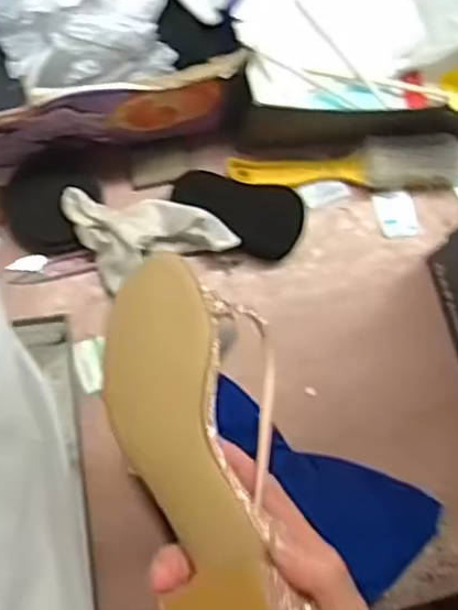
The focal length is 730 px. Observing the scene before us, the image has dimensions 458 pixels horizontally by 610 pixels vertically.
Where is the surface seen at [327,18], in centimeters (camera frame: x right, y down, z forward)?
(10.5, -30.3, 75.9)

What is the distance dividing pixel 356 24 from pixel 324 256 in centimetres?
25.3

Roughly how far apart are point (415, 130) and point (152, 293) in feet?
1.293

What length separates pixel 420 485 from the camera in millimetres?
670

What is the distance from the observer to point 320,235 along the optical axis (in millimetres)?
720

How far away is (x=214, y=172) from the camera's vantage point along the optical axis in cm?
70.7

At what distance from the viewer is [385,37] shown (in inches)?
29.51

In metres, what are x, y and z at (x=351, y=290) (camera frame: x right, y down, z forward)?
(0.110, -0.017, 0.704)

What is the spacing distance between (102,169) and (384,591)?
1.436ft

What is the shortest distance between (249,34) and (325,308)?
31.4 cm

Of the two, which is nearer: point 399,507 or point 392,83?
point 399,507

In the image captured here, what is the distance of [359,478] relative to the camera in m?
0.650

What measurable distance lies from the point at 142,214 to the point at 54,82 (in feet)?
0.475

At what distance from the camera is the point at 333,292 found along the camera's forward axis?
70.4cm

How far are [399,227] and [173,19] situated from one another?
30.1 cm

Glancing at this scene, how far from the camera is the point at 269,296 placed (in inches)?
27.64

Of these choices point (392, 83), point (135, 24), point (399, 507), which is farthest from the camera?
point (392, 83)

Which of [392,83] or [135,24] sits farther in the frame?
[392,83]

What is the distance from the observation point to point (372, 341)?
2.269 feet

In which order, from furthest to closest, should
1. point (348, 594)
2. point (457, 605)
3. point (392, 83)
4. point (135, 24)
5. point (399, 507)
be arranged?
1. point (457, 605)
2. point (392, 83)
3. point (399, 507)
4. point (135, 24)
5. point (348, 594)

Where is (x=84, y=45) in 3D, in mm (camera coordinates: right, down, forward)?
(-115, -208, 557)

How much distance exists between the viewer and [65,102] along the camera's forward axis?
1.850 feet
